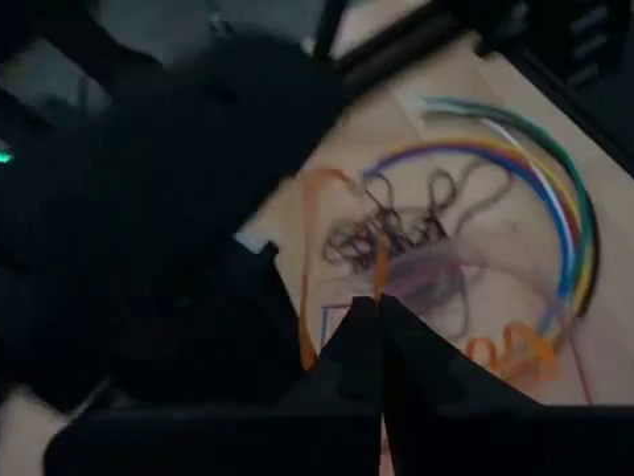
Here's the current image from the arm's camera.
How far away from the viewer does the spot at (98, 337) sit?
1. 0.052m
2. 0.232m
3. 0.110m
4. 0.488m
3
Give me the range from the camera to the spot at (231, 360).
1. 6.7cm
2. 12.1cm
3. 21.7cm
2
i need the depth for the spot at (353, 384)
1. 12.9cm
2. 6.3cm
2
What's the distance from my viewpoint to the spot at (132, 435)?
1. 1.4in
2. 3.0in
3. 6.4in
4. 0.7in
1
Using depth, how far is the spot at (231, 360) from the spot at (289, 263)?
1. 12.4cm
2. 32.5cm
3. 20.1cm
2
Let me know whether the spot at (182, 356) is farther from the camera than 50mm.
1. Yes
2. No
1
